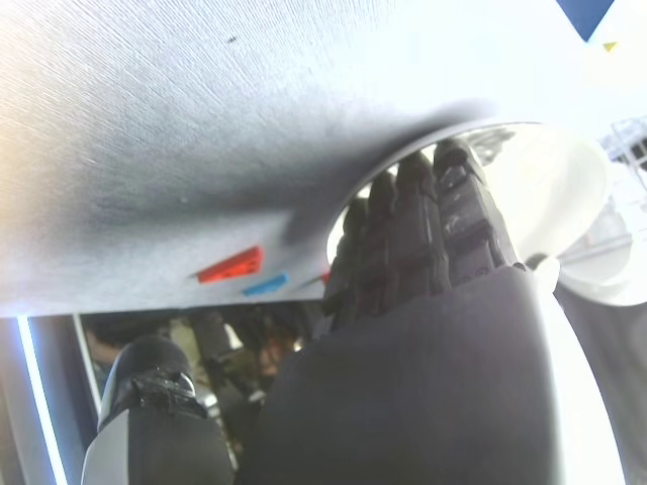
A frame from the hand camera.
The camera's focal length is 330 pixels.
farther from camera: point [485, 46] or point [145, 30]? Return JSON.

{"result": "point [485, 46]"}

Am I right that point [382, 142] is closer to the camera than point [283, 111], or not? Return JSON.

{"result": false}

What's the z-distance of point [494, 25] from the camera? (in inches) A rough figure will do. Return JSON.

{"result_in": 4}

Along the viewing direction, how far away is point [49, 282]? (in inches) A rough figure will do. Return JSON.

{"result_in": 6}

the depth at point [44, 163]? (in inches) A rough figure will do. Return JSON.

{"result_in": 4}

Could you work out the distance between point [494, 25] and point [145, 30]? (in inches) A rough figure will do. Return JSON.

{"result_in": 4}

